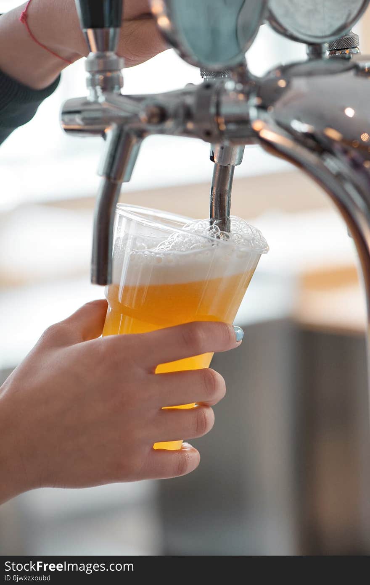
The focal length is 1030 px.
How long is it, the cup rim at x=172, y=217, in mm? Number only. 94
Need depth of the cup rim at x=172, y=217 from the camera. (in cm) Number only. 63.9
